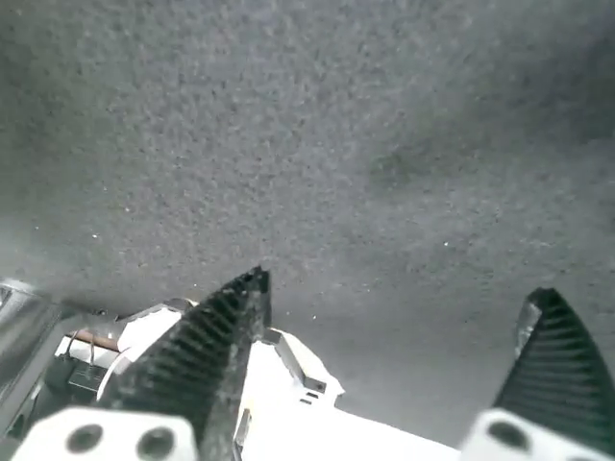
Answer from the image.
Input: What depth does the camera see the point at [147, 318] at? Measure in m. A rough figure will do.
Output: ~0.26 m
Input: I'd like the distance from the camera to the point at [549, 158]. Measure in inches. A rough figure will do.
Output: ~4 in
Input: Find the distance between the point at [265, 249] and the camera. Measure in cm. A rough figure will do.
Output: ~18 cm
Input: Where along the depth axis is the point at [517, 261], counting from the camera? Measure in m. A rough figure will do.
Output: ~0.14 m
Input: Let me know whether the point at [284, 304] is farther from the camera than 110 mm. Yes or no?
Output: yes
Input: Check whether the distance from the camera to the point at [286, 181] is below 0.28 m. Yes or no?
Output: yes
